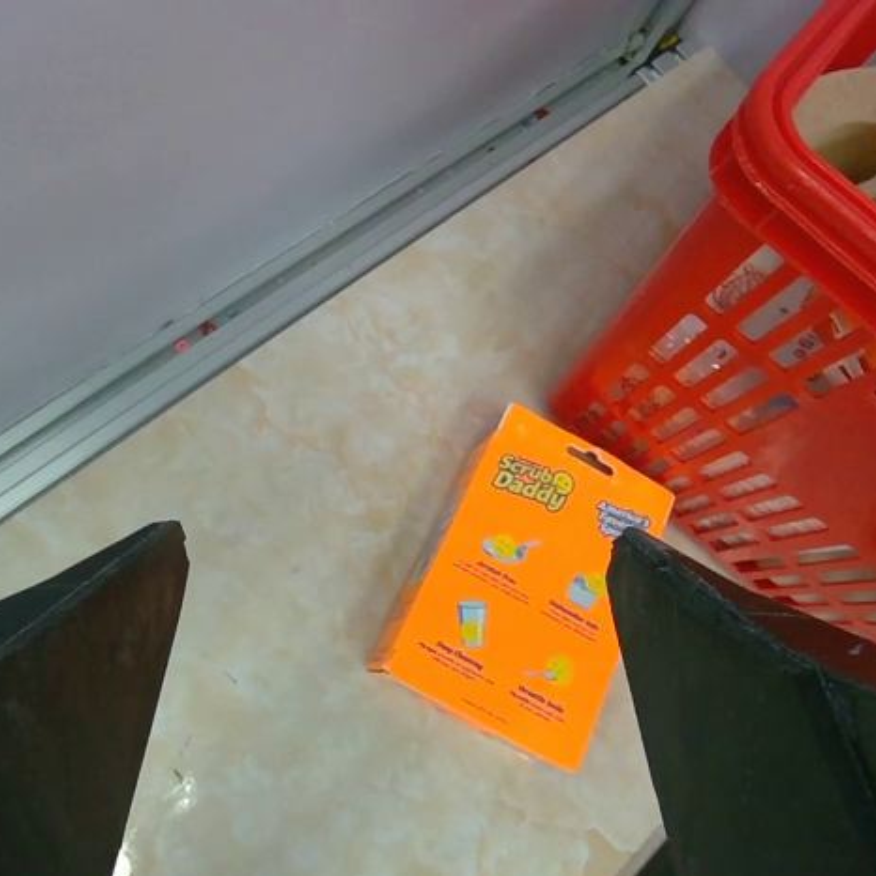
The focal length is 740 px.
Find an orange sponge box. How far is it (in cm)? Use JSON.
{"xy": [500, 630], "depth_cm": 34.5}
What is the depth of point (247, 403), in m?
0.394
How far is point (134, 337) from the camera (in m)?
0.432
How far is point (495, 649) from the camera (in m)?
0.341
